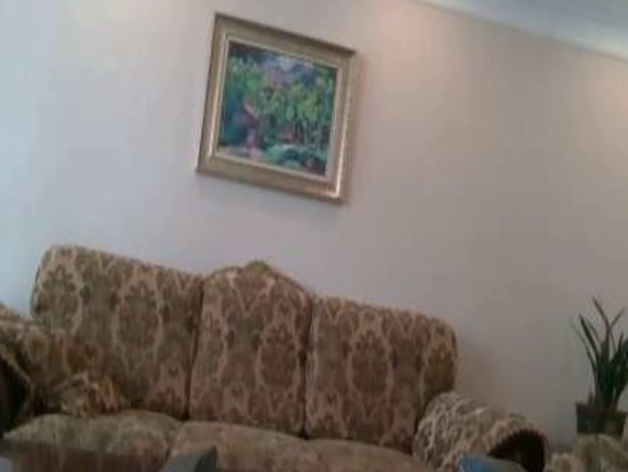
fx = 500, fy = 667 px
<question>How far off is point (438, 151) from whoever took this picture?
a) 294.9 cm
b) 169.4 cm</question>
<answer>a) 294.9 cm</answer>
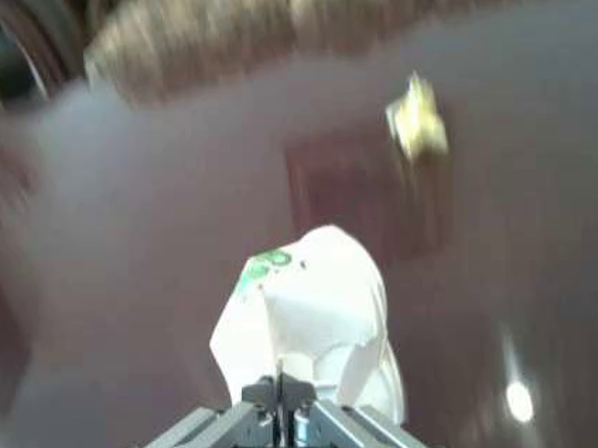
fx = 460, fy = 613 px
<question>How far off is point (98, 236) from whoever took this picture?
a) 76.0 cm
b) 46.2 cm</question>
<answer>b) 46.2 cm</answer>
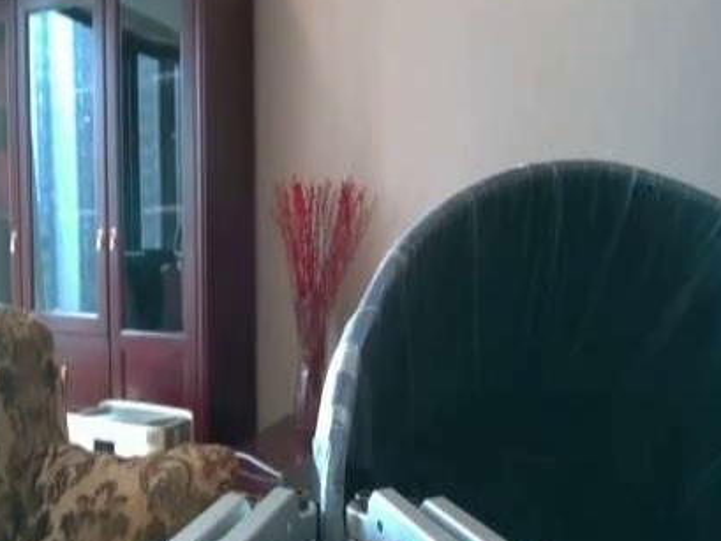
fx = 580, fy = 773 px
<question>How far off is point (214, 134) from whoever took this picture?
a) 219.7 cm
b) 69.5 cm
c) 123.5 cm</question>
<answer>a) 219.7 cm</answer>
